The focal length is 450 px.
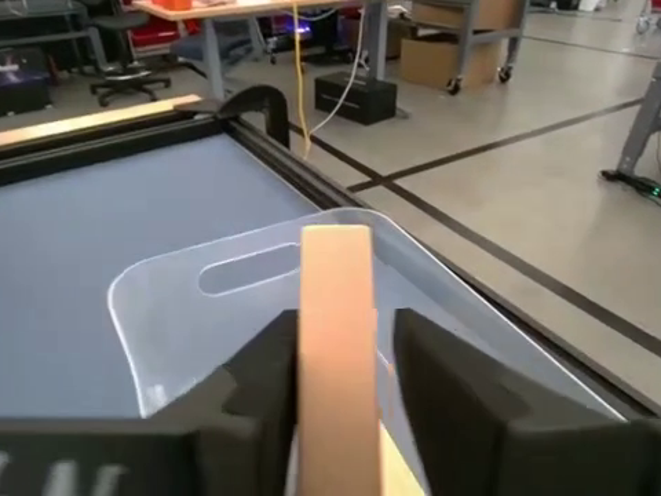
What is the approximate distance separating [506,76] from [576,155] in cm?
130.9

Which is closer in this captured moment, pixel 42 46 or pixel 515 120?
pixel 515 120

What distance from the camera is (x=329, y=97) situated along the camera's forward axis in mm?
2985

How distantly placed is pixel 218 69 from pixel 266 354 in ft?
8.701

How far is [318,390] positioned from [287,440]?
0.033 ft

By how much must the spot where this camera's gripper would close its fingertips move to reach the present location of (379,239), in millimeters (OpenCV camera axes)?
(22, -24, 128)

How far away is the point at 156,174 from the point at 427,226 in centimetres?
159.4

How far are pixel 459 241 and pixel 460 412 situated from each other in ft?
6.048

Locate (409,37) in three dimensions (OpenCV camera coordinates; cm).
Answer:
(58.4, -156.2, 335.2)

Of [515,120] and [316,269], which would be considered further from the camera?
[515,120]

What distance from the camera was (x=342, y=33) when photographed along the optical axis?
3.620 m

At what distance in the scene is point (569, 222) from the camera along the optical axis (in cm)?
196.4

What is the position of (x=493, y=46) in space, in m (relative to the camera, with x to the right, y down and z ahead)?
(1.167, -1.450, 3.271)

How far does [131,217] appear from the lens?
15.28 inches

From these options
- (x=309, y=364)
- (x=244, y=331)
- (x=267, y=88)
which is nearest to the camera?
(x=309, y=364)

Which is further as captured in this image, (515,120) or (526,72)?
(526,72)

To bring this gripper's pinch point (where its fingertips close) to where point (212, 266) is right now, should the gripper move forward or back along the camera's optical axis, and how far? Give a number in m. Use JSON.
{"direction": "forward", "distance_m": 0.104}

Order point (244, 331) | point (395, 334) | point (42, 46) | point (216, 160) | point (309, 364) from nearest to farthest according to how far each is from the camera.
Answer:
point (309, 364) → point (395, 334) → point (244, 331) → point (216, 160) → point (42, 46)

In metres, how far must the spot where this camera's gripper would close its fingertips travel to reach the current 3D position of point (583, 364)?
0.183

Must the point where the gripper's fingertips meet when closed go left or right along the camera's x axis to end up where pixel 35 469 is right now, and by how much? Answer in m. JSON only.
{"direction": "left", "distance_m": 0.027}

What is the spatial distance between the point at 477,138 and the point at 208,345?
2721 mm

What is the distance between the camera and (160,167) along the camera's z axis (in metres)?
0.470

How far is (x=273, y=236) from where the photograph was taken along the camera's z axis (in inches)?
8.81

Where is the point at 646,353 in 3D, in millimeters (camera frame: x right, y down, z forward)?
(946, 317, 1386)

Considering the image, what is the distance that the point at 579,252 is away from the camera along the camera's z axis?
1792 millimetres

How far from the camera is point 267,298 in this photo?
0.791ft

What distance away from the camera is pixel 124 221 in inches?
15.02
